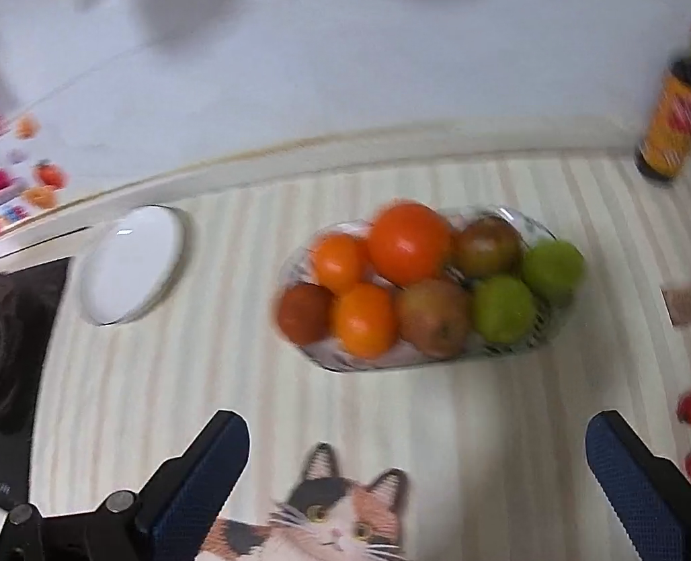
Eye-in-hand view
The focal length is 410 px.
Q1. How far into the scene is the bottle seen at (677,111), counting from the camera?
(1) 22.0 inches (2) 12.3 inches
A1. 2

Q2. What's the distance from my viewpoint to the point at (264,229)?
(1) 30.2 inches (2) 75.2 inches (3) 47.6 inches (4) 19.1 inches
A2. 4

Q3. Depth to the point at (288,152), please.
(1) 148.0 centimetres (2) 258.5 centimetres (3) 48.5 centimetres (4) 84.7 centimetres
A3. 3

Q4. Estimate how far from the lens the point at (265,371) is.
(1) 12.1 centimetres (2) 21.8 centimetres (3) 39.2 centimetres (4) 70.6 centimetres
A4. 3

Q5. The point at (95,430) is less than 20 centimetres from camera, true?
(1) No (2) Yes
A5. 1

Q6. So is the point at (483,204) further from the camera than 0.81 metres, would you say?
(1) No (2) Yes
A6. 1

